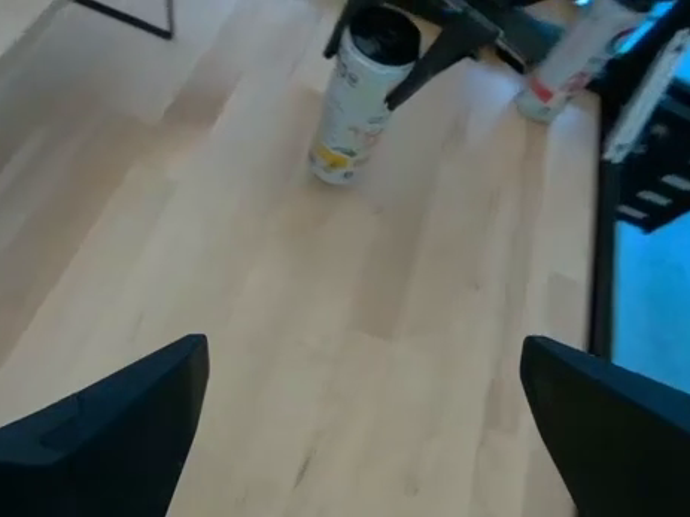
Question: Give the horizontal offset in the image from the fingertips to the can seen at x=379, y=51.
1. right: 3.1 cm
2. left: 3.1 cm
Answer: 1. right: 3.1 cm

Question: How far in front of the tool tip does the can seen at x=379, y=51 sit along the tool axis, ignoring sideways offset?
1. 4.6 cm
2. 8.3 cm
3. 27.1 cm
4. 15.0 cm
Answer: 3. 27.1 cm

